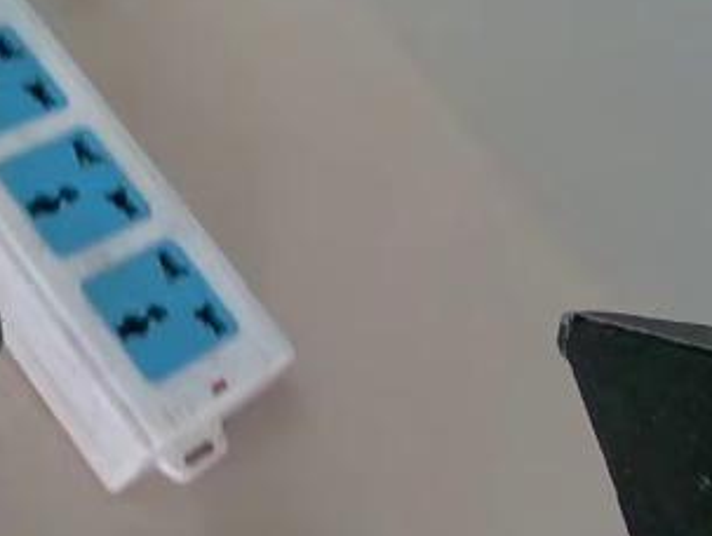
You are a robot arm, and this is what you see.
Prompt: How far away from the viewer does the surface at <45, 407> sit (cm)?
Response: 23.7 cm

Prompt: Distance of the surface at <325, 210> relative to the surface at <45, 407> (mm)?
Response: 131 mm

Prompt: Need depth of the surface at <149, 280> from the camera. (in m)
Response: 0.231 m

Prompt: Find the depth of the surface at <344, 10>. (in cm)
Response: 39.4 cm

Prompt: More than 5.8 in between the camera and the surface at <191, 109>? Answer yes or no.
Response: yes

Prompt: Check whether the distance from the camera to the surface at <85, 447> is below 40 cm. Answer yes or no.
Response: yes

